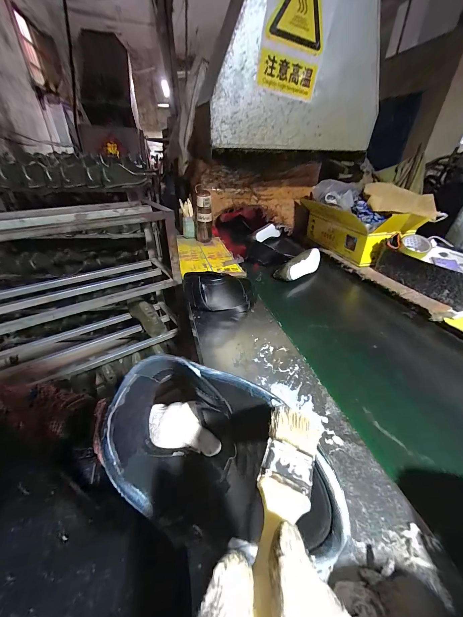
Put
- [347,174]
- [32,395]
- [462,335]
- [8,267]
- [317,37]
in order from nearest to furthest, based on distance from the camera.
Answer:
[32,395] → [462,335] → [317,37] → [8,267] → [347,174]

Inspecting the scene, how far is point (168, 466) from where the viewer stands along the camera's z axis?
0.954ft

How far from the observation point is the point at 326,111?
80.1cm

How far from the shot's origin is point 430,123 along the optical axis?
176.2 centimetres

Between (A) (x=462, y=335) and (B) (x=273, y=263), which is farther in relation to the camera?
(B) (x=273, y=263)

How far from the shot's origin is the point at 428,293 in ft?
2.441

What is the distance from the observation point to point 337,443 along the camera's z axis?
377 mm

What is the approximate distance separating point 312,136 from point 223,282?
657mm

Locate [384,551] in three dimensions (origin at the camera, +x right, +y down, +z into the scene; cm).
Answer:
(17.7, 28.2, 27.5)

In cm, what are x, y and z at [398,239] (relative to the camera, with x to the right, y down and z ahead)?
(56.2, -23.2, 79.8)

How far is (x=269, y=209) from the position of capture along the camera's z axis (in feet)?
3.891

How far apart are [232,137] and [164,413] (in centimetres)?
82.8

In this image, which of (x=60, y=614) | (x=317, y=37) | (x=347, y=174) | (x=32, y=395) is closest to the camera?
(x=60, y=614)

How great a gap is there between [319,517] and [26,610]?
8.41 inches

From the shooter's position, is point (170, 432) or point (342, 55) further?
point (342, 55)

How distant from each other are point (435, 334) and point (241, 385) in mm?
673

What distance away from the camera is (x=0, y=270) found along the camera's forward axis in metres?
1.242

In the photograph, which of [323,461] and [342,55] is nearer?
[323,461]

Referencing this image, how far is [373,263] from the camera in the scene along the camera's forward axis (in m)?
0.930

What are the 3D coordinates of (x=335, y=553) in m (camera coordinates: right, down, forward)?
(0.084, 0.198, 0.192)

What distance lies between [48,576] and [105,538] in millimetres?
73

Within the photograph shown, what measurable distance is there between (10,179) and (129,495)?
4.437 feet

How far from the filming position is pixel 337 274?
989 mm
